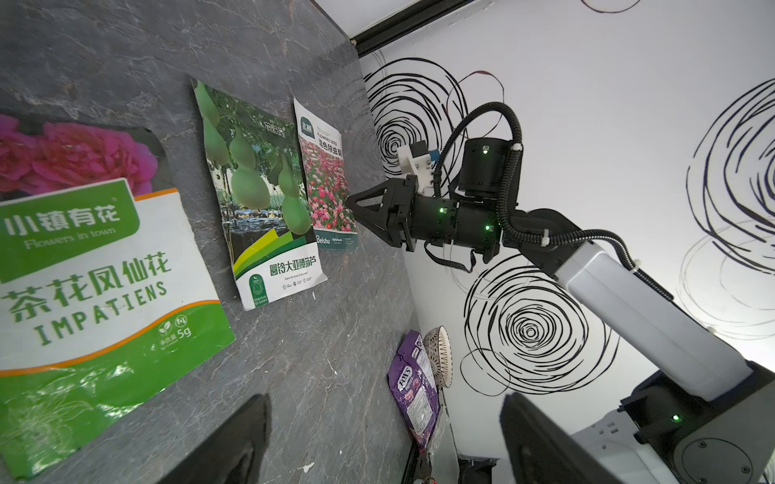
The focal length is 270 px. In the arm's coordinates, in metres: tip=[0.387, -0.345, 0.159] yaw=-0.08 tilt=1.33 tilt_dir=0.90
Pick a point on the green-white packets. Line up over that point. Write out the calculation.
Green-white packets: at (104, 273)
Where the gripper would land: (138, 397)
Gap right in the image ≈ -0.037 m
Gap up in the image ≈ 0.055 m
Image right, in the arm's axes = (cos(yaw), sin(yaw)) = (cos(-0.08), sin(-0.08)) = (0.997, -0.080)
Image up, in the arm's axes = (-sin(yaw), cos(yaw)) = (0.080, 0.997)
Move = gap right · image right + gap up · image up = -0.037 · (0.997, -0.080) + 0.055 · (0.080, 0.997) = (-0.032, 0.058) m
New position = tip + move = (0.387, -0.345) + (-0.032, 0.058) = (0.355, -0.287) m
Length of the move = √((-0.032)² + 0.058²) = 0.066 m
Already lined up (within 0.02 m)? 0.066 ≥ 0.02, so no
